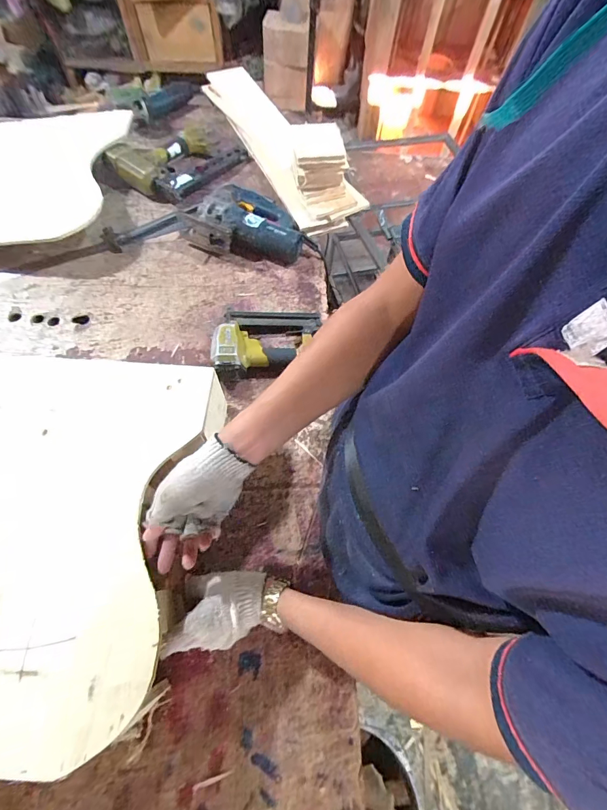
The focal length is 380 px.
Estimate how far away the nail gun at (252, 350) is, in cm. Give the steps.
Edge pixels: (212, 336), (310, 337)
Actual size: about 18.5 cm
Size in the image = sqrt((310 - 212)^2 + (337 - 336)^2) = 98 px
Depth = focal length * actual size / size in the image = 380 * 18.5 / 98 = 71.7 cm
